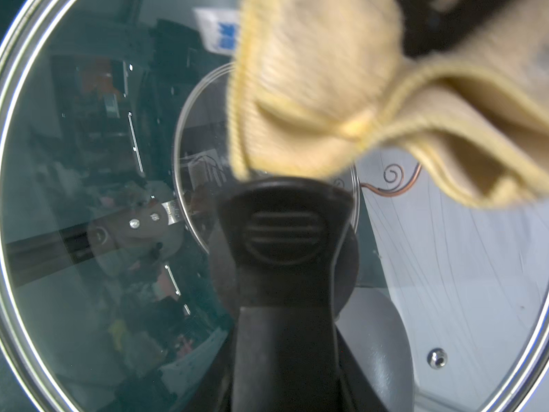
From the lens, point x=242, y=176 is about 61 millimetres away.
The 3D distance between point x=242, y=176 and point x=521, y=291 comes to 583 millimetres.
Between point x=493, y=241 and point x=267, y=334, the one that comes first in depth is point x=267, y=334.
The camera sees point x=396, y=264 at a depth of 565 millimetres.
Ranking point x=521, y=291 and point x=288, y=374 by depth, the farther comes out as point x=521, y=291.
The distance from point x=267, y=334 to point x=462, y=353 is 629 millimetres.
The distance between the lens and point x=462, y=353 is 485 millimetres.
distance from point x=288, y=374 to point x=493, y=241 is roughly 541 millimetres
